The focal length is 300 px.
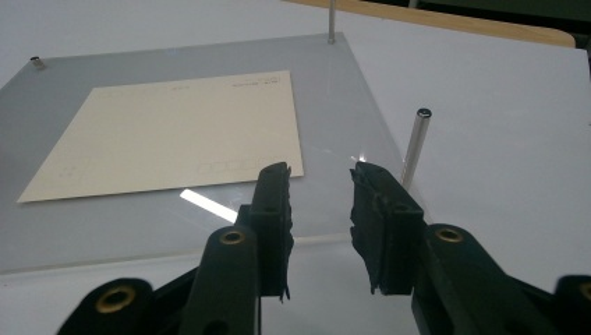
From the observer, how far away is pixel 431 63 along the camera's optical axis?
0.959 feet

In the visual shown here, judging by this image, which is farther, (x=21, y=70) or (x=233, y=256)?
(x=21, y=70)

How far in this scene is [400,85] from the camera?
26.9 cm

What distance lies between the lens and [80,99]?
0.889 feet

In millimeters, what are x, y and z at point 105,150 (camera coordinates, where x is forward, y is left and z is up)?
(225, 141, 13)

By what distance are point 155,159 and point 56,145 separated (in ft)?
0.275

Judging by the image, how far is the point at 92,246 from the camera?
170 millimetres

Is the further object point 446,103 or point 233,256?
point 446,103

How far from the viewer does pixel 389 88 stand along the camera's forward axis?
267 mm

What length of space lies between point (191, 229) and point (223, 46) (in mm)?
230

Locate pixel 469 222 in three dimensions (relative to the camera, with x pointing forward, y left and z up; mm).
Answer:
(173, -100, -32)

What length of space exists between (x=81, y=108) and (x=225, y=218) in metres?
0.185

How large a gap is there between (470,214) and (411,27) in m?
0.256

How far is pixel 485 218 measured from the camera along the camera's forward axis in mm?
174

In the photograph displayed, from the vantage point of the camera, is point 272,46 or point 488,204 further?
point 272,46

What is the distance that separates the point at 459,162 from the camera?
20.5cm

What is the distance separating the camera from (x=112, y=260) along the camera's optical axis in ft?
0.539

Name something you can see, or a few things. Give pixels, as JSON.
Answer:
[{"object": "post", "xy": [417, 143]}]
